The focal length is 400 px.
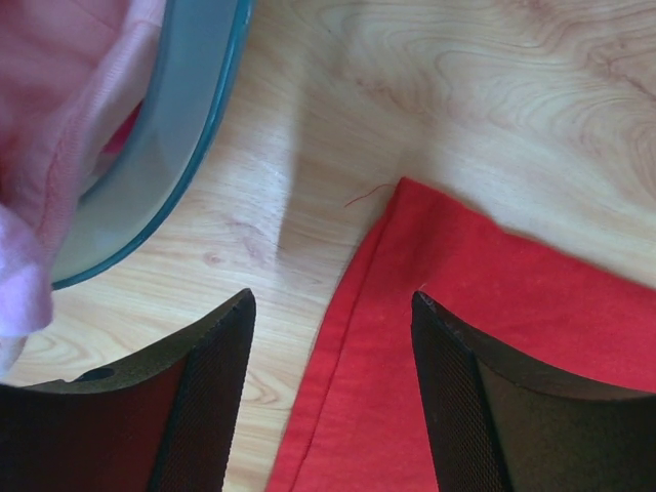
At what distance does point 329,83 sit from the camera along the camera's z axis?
0.139 m

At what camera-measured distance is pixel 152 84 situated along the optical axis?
0.238 ft

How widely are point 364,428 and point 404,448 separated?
2.4cm

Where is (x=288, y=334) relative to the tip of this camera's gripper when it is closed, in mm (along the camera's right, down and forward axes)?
(-21, 20, 38)

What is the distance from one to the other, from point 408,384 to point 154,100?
0.540 ft

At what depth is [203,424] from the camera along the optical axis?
0.091 metres

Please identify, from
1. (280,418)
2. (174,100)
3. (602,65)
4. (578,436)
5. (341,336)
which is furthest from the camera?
(280,418)

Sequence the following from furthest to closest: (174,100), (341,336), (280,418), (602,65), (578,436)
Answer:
(280,418) > (341,336) > (602,65) > (174,100) > (578,436)

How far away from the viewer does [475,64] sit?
0.430 feet

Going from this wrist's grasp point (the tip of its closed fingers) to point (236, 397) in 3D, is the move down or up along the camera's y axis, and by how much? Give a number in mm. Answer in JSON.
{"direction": "down", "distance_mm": 25}

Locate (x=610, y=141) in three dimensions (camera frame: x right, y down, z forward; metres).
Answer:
(0.095, -0.037, 0.136)

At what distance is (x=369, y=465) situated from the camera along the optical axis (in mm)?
218

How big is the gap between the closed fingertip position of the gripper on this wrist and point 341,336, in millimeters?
40

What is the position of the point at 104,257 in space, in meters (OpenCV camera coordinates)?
(-0.050, 0.002, 0.085)

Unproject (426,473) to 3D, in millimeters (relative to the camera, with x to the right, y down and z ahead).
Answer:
(50, 122, 215)

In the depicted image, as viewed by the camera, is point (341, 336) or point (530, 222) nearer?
point (530, 222)

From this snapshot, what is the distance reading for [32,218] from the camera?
0.071 metres

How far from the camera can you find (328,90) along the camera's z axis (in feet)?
0.459

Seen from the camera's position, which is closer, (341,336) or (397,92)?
(397,92)

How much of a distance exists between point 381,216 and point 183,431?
0.341ft

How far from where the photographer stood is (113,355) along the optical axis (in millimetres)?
206

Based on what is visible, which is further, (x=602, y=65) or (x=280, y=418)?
(x=280, y=418)

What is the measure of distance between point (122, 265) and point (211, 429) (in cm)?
11.4

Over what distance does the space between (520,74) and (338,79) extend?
2.37 inches

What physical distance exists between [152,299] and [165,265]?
21 mm

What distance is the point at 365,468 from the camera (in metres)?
0.219

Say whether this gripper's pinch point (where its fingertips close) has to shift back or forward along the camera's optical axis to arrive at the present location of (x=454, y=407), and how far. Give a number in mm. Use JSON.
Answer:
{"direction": "back", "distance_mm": 55}
